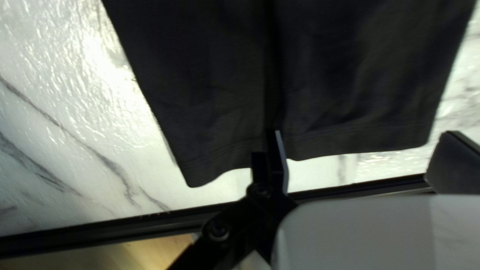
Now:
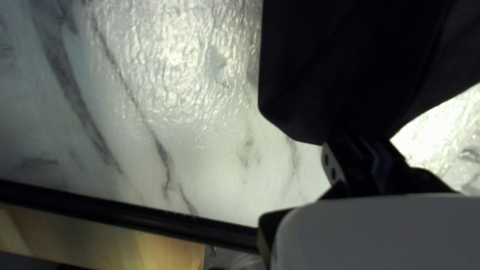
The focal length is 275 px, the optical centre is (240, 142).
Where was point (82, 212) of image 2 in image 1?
[61, 243]
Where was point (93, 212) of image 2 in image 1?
[72, 240]
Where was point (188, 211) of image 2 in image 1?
[160, 208]
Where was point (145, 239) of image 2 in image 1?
[135, 247]
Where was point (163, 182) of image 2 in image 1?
[123, 191]
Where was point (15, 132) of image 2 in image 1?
out of view
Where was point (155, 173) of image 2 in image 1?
[112, 185]
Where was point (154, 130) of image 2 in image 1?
[91, 145]
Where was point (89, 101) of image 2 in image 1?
[15, 139]
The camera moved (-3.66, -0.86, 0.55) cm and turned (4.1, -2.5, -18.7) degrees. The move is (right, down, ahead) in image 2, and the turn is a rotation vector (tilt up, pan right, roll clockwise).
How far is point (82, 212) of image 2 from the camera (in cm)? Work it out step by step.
Same point in image 1: (61, 243)
Lens distortion: small
With the camera's turn undone = (61, 243) rotated by (-4.1, 2.5, 18.7) degrees = (48, 201)
Disparity in x = 48 - 82 = -34 px
Pixels from centre = 48 - 240 = -192 px
Depth = (focal length * move right - pixels from centre * move ahead) / disparity = (275 * (-3.66) - (-192) * 0.55) / (-34) = (-1006.5 - (-105.6)) / (-34) = -900.9 / (-34) = 26.5 cm
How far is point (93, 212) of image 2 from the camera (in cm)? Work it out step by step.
Same point in image 1: (72, 240)
Lens distortion: small
With the camera's turn undone = (72, 240) rotated by (-4.1, 2.5, 18.7) degrees = (59, 202)
Disparity in x = 59 - 93 = -34 px
Pixels from centre = 59 - 240 = -181 px
Depth = (focal length * move right - pixels from centre * move ahead) / disparity = (275 * (-3.66) - (-181) * 0.55) / (-34) = (-1006.5 - (-99.55)) / (-34) = -906.95 / (-34) = 26.7 cm
